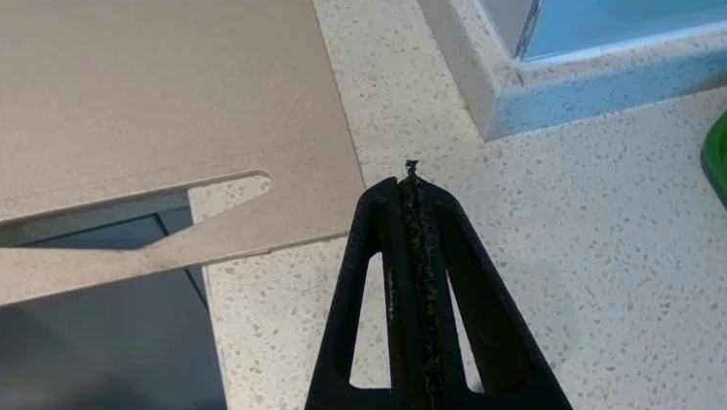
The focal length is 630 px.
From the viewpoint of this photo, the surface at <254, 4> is 414 millimeters away.
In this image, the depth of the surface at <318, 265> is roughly 324 millimeters.
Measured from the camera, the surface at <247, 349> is 302 millimeters away.
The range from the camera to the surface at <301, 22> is 405 millimeters.
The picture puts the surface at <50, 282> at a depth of 316 millimeters.
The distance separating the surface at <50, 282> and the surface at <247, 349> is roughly 110 millimeters.
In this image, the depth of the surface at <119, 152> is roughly 356 millimeters.
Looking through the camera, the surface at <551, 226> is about 333 millimeters away.
